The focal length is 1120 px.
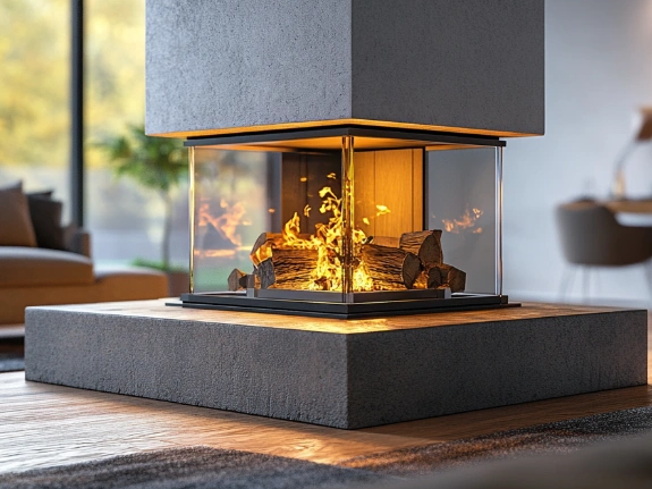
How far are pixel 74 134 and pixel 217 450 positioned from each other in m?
6.06

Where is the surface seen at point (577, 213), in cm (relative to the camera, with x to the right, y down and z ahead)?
(175, -21, 781)

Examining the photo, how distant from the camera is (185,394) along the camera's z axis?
11.9ft

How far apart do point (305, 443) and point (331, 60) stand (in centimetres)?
127

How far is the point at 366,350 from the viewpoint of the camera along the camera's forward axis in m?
3.17

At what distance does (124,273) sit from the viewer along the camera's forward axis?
6.91 m

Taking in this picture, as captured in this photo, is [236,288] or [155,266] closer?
[236,288]

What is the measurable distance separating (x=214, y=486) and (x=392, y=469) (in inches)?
17.0

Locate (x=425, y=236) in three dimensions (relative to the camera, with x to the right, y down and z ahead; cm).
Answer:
(35, -3, 393)

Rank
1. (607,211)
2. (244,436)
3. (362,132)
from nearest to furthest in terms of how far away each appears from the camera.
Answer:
(244,436) < (362,132) < (607,211)

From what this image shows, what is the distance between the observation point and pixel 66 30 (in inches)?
340

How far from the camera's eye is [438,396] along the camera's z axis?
3395 mm

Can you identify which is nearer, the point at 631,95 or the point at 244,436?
the point at 244,436

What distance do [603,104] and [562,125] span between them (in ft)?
1.37

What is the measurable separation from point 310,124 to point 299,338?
0.82 meters

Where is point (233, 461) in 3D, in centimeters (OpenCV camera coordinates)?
(-22, 51, 263)

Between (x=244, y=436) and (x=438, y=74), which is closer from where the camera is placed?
(x=244, y=436)

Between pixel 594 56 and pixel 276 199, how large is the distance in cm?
575

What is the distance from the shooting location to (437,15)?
3816mm

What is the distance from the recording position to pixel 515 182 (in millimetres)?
9676

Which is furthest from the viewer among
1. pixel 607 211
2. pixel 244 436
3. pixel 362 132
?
pixel 607 211

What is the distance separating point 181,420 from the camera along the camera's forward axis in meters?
3.31

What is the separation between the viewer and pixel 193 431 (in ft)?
10.2
